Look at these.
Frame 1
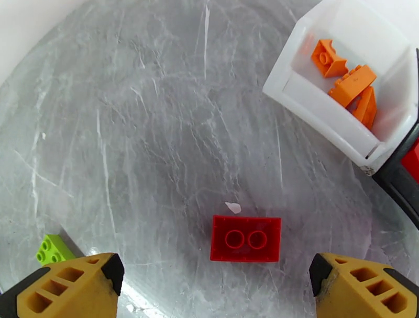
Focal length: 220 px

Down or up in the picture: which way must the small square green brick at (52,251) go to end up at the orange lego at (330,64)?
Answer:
up
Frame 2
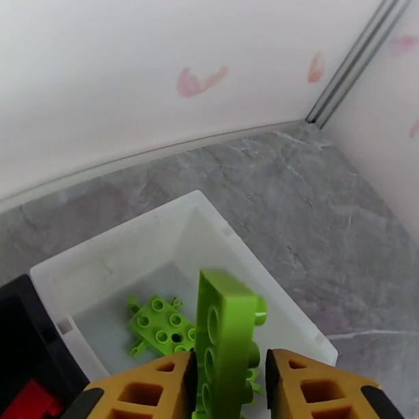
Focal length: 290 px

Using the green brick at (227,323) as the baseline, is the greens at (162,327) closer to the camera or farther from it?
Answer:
farther
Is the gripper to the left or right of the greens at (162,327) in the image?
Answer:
right
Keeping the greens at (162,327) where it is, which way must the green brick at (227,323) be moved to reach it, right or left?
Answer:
left
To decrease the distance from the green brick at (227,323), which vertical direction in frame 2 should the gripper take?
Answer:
up
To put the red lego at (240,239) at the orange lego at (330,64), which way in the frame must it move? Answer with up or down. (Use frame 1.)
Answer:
up
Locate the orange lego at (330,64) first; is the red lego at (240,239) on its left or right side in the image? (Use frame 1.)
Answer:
left
